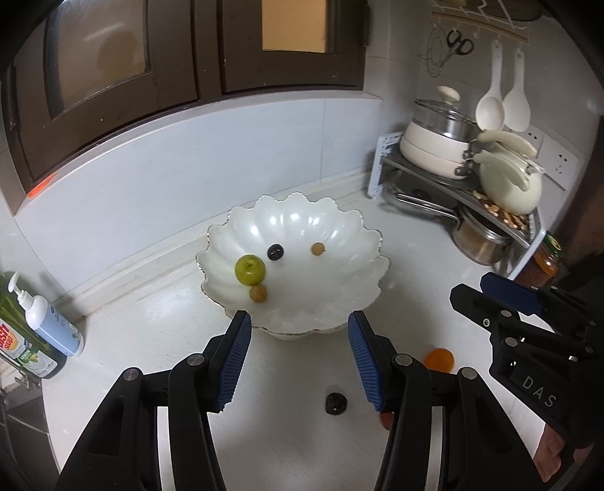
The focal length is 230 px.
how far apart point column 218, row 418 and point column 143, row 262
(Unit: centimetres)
29.0
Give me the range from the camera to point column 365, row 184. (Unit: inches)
23.0
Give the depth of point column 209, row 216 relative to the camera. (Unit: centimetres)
39.6
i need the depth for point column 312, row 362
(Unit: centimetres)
28.8
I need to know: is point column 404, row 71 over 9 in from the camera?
yes
